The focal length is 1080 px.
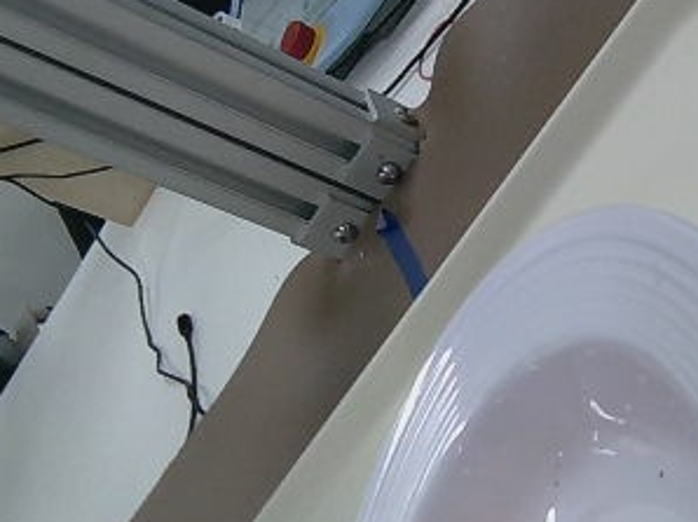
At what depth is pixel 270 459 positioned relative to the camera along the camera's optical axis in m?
0.45

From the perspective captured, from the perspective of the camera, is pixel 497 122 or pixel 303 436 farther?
pixel 303 436

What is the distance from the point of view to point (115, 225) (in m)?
1.20

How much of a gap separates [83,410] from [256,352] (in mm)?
605

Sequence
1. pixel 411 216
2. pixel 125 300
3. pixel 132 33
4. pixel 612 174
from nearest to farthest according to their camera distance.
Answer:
pixel 612 174 < pixel 132 33 < pixel 411 216 < pixel 125 300

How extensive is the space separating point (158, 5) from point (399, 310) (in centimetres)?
14.0

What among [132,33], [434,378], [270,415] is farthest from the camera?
[270,415]

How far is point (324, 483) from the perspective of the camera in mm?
397

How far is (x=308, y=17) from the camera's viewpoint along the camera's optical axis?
33.00 inches

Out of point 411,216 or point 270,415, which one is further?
point 270,415

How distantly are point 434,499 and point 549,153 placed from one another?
4.72 inches

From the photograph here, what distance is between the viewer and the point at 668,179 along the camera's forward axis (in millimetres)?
302

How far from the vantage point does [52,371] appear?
3.962 feet

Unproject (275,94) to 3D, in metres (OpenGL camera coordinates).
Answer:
(-0.027, 0.062, -0.411)

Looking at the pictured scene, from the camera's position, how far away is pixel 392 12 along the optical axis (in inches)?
30.16

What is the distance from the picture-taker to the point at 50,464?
1.09m

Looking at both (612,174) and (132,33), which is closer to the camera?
(612,174)

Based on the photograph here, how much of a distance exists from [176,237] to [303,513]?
62.4 cm

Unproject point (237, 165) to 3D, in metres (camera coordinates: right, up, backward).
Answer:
(-0.042, 0.037, -0.421)

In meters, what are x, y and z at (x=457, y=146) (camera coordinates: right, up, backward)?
(0.041, 0.044, -0.408)

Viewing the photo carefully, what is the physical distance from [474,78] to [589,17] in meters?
0.06

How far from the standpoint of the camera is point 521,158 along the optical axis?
1.210 ft

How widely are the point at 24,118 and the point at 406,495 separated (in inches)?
7.69
